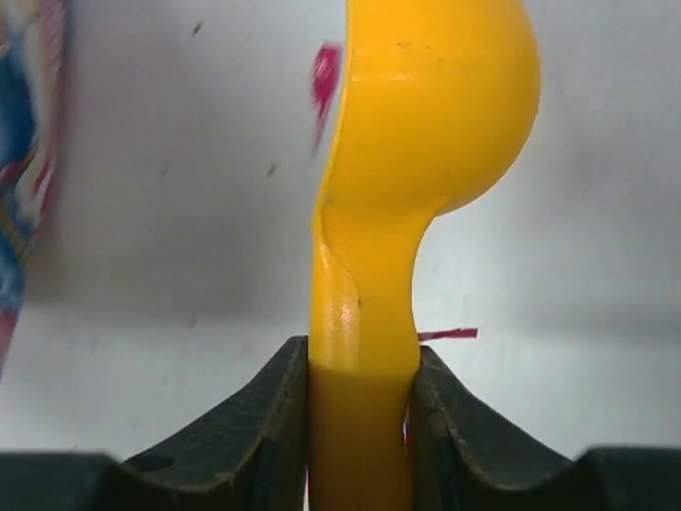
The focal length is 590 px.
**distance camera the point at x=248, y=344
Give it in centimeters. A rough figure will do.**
33 centimetres

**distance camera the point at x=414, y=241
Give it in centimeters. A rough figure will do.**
13 centimetres

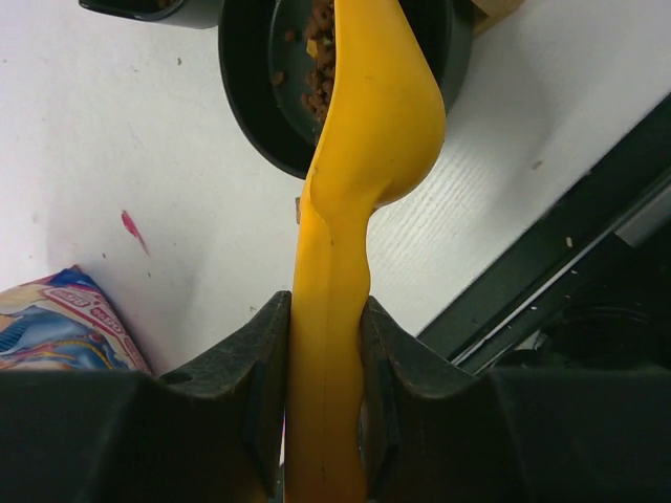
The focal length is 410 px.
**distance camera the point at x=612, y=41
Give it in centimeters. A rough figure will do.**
17 centimetres

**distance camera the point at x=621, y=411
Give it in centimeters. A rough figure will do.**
3 centimetres

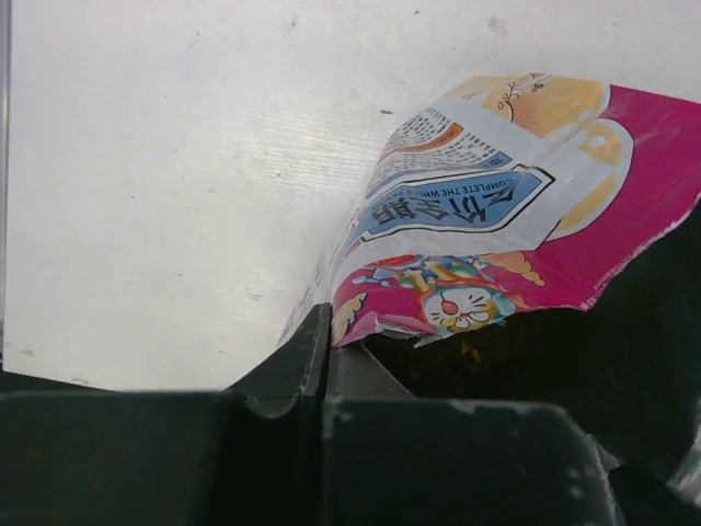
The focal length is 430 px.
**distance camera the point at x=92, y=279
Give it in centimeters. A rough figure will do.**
48 centimetres

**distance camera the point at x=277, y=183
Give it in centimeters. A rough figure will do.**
45 centimetres

